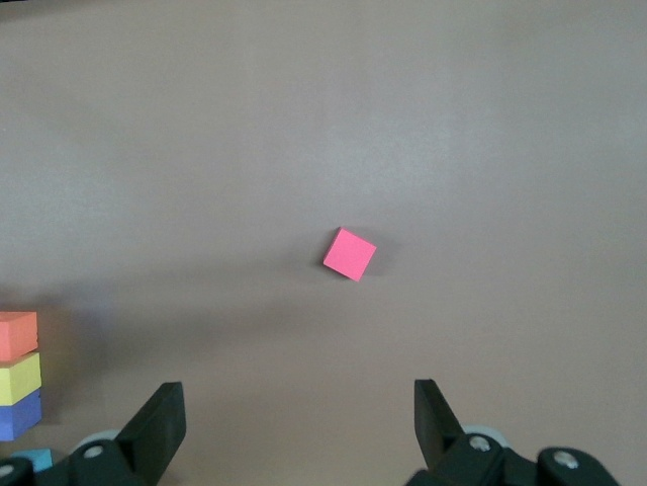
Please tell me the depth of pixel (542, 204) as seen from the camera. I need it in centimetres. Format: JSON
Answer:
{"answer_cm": 63.4}
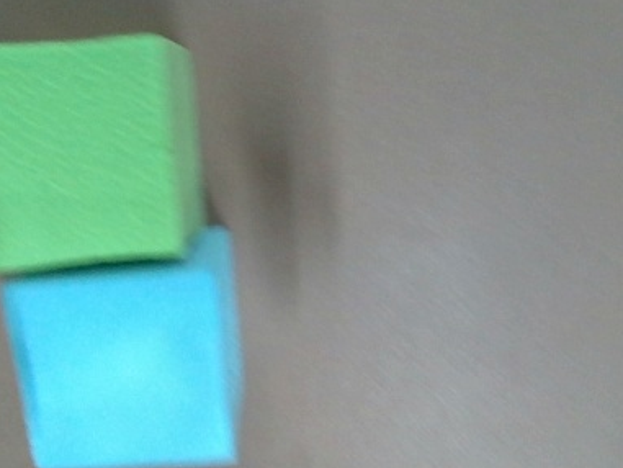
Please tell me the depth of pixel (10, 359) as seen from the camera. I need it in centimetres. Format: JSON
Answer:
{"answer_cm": 23.2}
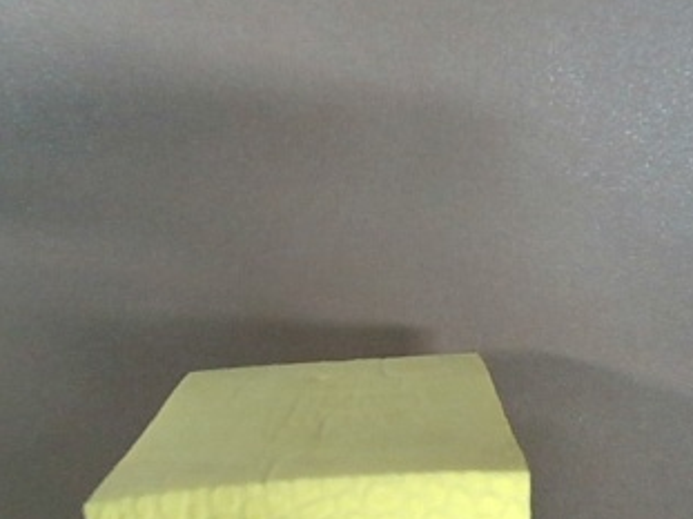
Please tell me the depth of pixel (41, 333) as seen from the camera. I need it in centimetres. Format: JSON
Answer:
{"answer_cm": 21.1}
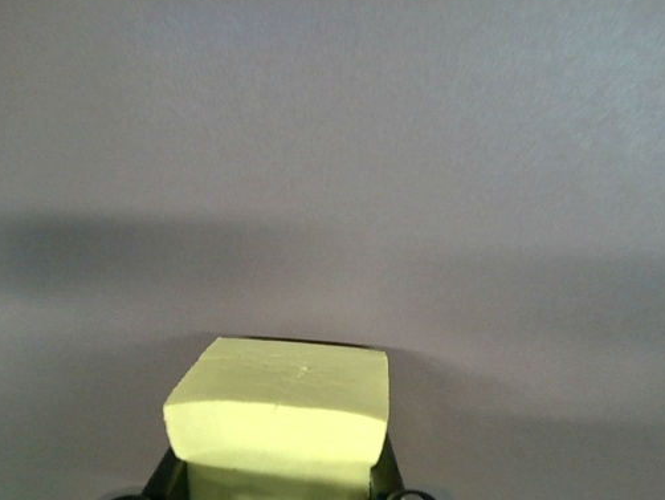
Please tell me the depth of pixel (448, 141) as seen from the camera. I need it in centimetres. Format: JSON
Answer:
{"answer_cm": 18.3}
